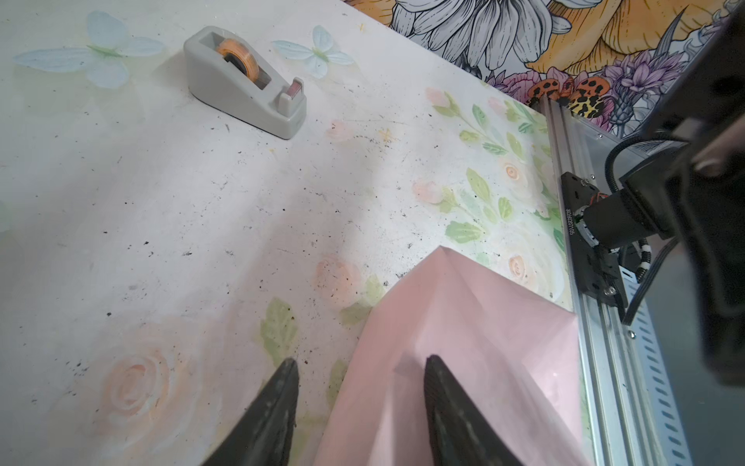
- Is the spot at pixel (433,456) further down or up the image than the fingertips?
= down
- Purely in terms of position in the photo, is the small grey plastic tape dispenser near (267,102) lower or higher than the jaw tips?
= higher
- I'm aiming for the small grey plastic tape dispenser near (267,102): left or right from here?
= left
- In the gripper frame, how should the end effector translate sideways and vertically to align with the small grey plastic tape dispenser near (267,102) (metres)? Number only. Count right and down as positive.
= -0.095, -0.071
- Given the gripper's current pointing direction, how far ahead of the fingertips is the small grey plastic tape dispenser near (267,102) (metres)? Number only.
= 0.234
